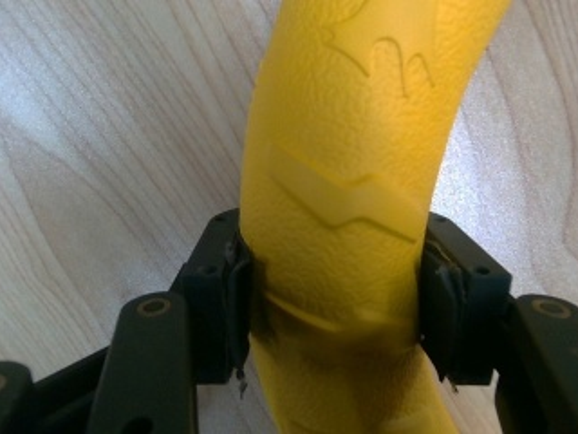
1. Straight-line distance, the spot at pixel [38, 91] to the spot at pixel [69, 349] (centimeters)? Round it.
8 centimeters
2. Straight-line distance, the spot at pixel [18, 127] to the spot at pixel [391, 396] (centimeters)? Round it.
11 centimeters
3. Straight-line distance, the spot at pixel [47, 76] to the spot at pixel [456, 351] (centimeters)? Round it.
12 centimeters
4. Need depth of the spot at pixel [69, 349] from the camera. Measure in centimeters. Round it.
12 centimeters
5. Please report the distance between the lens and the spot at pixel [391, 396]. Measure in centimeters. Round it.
7 centimeters
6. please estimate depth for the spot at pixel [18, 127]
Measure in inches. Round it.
4 inches
